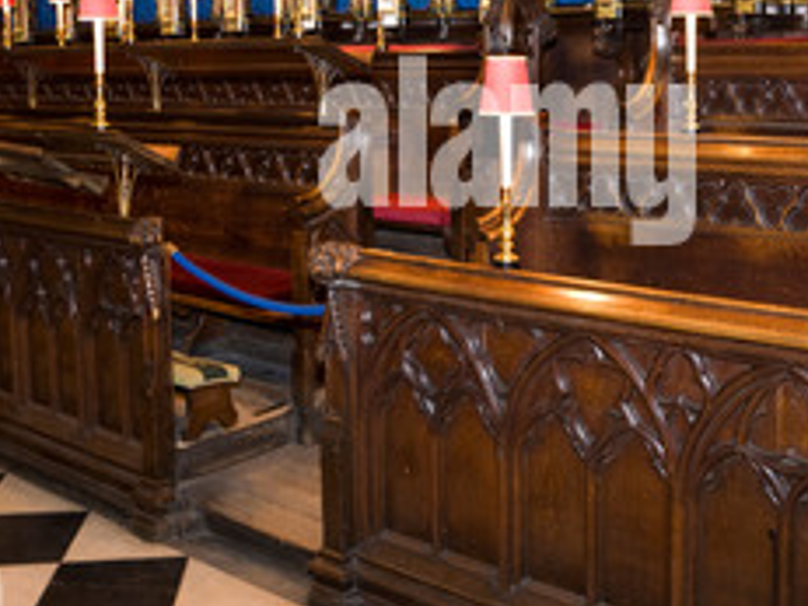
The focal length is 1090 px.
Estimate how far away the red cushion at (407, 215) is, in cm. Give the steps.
Edge pixels: (373, 216), (451, 214)
Real size ≈ 37.5 cm
Size in pixels = sqrt((451 - 373)^2 + (216 - 214)^2) = 78 px
Depth = focal length * real size / size in pixels = 1090 * 37.5 / 78 = 524.0 cm
